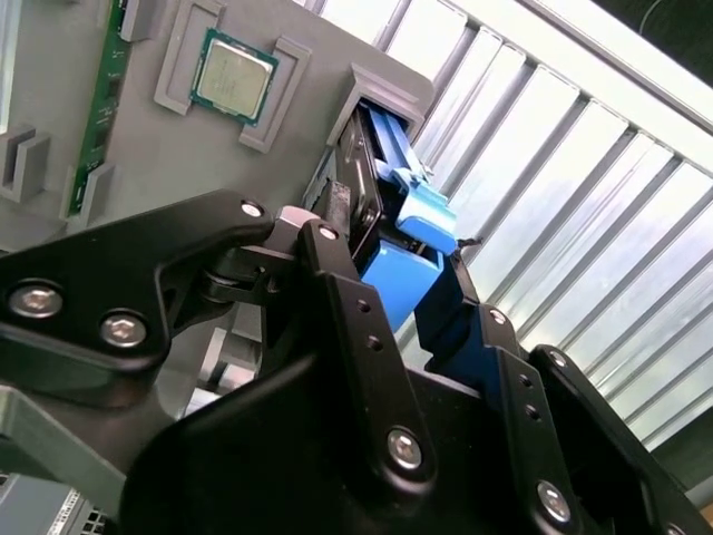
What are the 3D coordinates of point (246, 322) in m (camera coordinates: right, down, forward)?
(-0.070, 0.037, 0.283)

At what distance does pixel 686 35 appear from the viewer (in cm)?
99.4

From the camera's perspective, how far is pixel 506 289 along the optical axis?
0.32 m

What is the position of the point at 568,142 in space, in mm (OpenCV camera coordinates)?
(131, -75, 269)

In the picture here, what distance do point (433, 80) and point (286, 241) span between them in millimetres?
178

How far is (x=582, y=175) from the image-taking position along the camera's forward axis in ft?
0.92

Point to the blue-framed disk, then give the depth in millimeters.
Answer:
(392,156), 162 millimeters

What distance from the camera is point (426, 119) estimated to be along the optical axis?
0.26 m

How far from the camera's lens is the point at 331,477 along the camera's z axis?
0.204 ft

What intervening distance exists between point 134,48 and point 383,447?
9.76 inches

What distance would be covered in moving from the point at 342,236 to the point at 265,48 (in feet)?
0.52

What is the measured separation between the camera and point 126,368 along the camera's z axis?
61 mm

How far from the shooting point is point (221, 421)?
0.06m

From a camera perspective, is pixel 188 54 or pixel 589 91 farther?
pixel 589 91

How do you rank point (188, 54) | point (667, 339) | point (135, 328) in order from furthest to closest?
point (667, 339) → point (188, 54) → point (135, 328)

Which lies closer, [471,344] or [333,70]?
[471,344]

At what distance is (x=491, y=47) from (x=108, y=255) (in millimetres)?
234

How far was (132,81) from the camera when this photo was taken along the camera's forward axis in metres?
0.24
